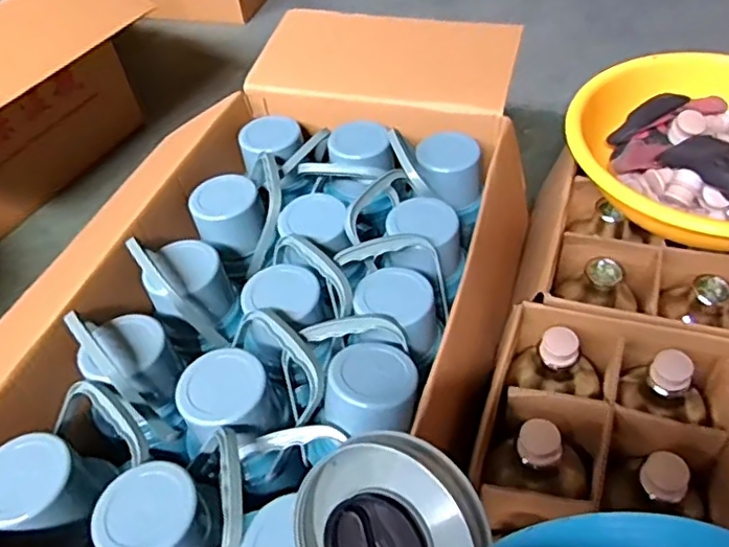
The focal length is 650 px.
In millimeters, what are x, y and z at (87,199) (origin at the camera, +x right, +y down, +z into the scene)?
(-625, -171, 1534)

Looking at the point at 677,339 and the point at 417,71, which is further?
the point at 417,71

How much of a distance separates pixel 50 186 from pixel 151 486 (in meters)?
1.107

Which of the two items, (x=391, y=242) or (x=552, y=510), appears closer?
(x=552, y=510)

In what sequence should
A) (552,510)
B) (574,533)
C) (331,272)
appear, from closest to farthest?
(574,533)
(552,510)
(331,272)

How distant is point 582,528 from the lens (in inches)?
12.01

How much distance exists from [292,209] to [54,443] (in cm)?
36.1

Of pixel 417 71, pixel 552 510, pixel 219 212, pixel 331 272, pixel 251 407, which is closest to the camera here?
pixel 552 510

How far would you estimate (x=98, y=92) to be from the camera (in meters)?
1.524

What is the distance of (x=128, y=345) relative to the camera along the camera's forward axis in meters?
0.716

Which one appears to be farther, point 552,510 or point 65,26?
point 65,26

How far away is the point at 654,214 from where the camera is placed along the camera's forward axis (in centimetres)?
71.8

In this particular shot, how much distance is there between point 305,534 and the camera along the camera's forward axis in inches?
17.67

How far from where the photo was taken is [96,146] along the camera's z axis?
1.567m

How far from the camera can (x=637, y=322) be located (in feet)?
2.372

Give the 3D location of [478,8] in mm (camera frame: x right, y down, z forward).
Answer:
(356, -821, 1967)

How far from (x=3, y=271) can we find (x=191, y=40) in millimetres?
922

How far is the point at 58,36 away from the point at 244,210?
75.2cm

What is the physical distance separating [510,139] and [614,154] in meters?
0.146

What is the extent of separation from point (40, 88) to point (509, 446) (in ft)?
4.047

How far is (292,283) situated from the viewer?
75.9 cm

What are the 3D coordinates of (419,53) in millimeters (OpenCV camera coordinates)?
(94, -366, 1066)

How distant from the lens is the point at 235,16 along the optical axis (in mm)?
1940
